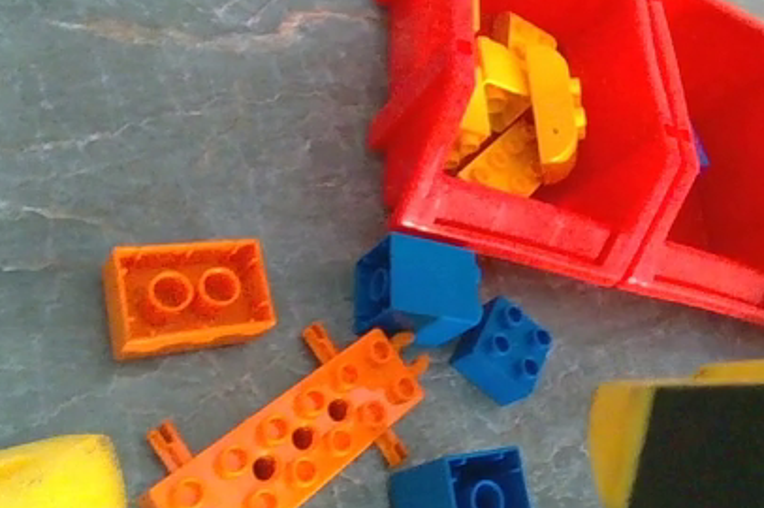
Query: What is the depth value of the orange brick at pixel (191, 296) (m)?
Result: Approx. 0.239m
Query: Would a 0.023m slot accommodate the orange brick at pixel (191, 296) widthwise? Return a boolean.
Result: False
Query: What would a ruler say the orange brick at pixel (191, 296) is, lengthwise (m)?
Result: Approx. 0.050m
